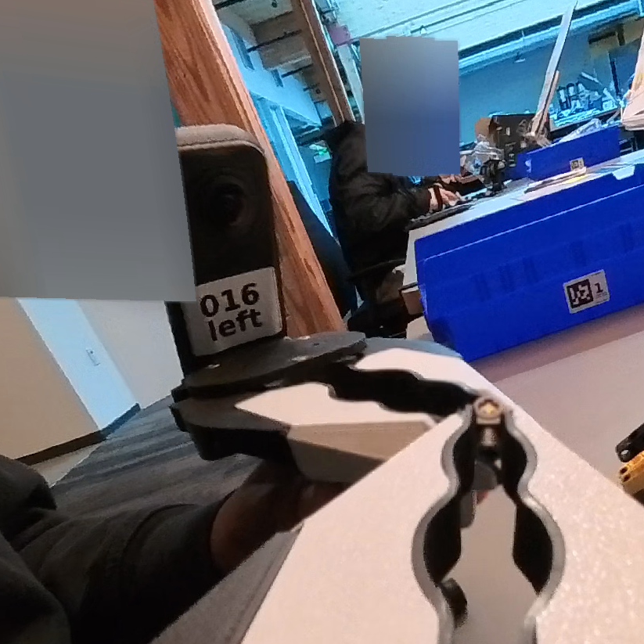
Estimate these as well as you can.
From this vantage point, how far off is the spot at pixel (581, 576)?
7.5cm
Now determine: the spot at pixel (196, 586) or the spot at pixel (507, 480), which is farther from the camera?
the spot at pixel (196, 586)
Estimate, in the real 3D scene, the distance from the spot at pixel (30, 404) to the spot at pixel (196, 586).
440.1cm
the spot at pixel (30, 404) or the spot at pixel (473, 206) nearer to camera
the spot at pixel (473, 206)
